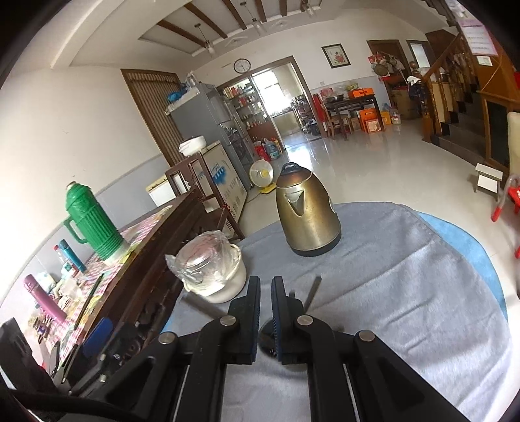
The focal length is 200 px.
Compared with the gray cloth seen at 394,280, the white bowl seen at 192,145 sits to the left in the photo.
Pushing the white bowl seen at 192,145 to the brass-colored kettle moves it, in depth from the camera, closer
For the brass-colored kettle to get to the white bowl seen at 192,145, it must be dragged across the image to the left.
